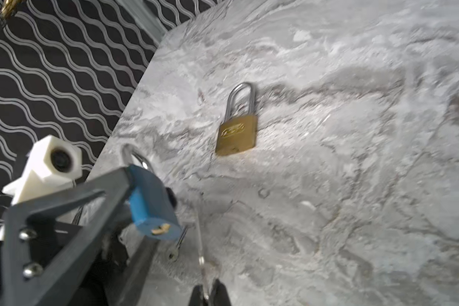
The brass padlock at pixel (235, 138) and the blue padlock at pixel (152, 210): distance? Measure in cm. Roughly is fine.
21
Along whichever side is longest, how long is the blue padlock at pixel (152, 210)? Measure in cm. Roughly is fine.
4
For this image, determine the depth of the blue padlock at pixel (152, 210). Measure in cm. Roughly is fine.
13
